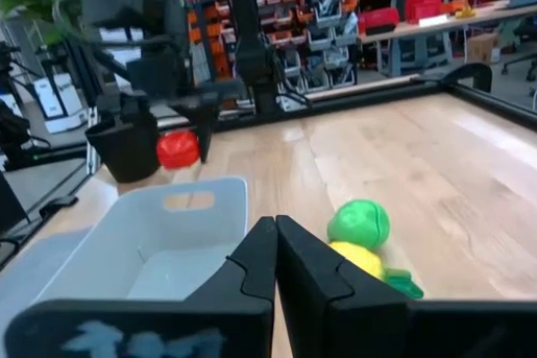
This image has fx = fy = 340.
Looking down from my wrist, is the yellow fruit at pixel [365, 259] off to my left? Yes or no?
No
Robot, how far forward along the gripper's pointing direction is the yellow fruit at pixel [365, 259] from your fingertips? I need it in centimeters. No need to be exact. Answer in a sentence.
Along the gripper's pointing direction, the yellow fruit at pixel [365, 259] lies ahead of the fingertips by 14 cm.
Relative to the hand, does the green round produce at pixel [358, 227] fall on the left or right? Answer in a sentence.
For alignment with the green round produce at pixel [358, 227], the direction of travel is right.
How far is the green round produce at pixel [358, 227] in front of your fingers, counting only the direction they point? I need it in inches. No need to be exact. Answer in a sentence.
The approach-axis offset between the TCP and the green round produce at pixel [358, 227] is 7 in.
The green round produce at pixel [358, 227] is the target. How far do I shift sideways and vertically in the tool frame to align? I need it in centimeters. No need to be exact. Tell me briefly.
You'd move 10 cm to the right and 10 cm down.
